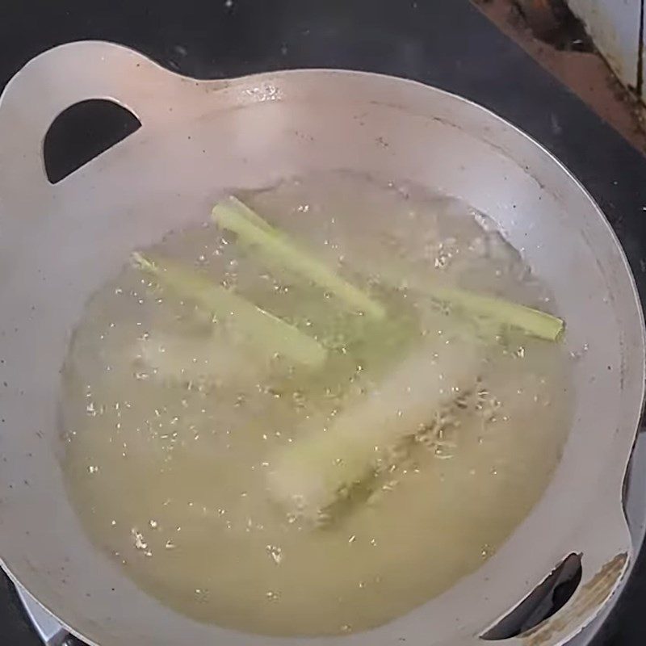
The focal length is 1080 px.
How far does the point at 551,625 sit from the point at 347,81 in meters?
0.42

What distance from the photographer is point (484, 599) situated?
1.99ft

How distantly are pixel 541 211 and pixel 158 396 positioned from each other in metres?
0.30

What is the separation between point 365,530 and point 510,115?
36 centimetres

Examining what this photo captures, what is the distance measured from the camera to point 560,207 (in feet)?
2.44

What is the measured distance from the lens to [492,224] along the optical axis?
81 centimetres

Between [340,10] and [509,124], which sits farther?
[340,10]

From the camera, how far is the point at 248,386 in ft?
2.46

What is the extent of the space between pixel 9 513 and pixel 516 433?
329mm

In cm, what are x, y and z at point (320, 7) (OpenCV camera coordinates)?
(0, -27, 91)

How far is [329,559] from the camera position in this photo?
26.5 inches

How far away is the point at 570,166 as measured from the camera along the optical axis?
31.9 inches

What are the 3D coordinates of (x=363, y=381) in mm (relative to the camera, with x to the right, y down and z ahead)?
(28, 40, 735)

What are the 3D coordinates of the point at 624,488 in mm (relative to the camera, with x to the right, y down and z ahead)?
(189, 104, 676)

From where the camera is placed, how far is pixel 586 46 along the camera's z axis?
2.84ft

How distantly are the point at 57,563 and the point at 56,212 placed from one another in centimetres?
26

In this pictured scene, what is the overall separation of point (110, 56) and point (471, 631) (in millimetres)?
462

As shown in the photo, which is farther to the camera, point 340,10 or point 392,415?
point 340,10

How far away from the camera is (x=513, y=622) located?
2.08ft

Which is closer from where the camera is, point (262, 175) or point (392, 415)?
point (392, 415)

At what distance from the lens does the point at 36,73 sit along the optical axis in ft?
2.47
